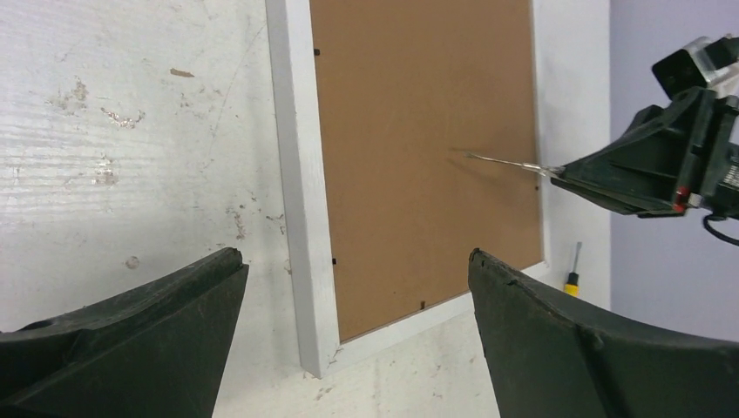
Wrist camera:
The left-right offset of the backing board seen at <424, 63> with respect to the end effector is 5.1 cm right.
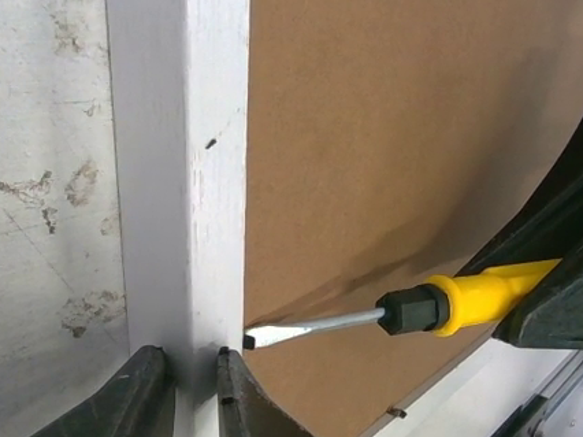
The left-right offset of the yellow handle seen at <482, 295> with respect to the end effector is 9.1 cm right.
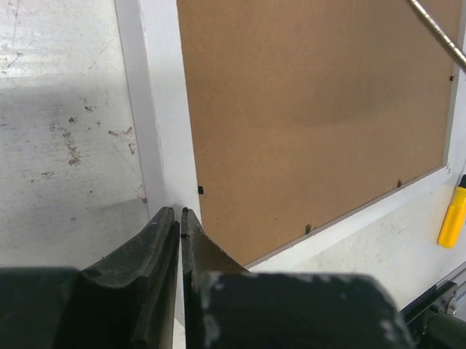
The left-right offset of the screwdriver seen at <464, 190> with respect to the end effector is 36.3 cm right.
